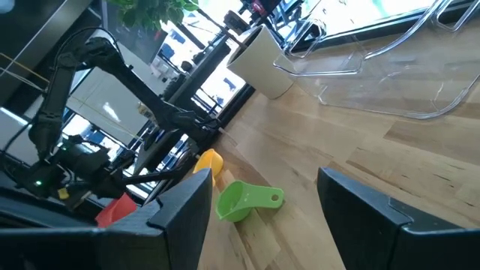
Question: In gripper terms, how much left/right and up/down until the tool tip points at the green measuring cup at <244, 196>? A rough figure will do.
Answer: left: 0.01 meters; down: 0.16 meters

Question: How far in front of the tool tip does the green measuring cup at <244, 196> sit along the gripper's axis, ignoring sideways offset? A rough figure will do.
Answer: 0.22 meters

